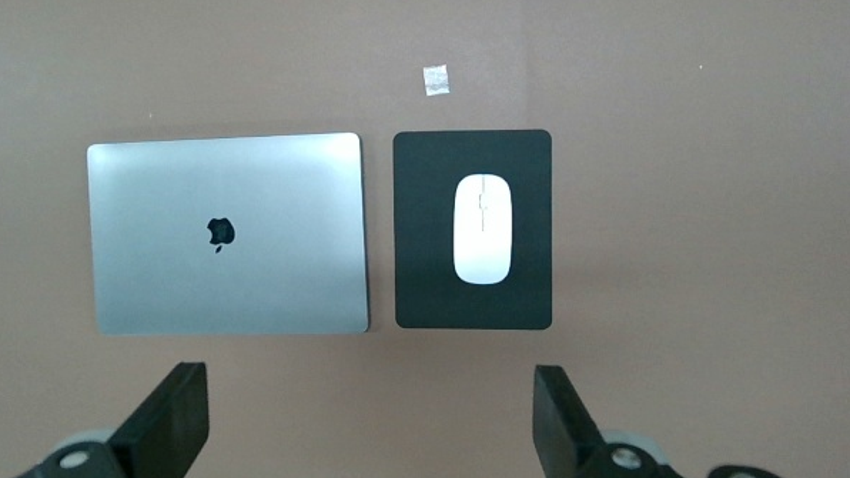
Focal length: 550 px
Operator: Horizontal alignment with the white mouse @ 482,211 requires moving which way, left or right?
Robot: right
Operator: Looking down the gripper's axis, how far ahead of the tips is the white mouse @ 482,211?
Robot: about 409 mm
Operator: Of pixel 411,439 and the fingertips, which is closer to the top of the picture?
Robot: the fingertips
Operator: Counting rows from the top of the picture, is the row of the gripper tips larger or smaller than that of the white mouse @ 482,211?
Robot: larger
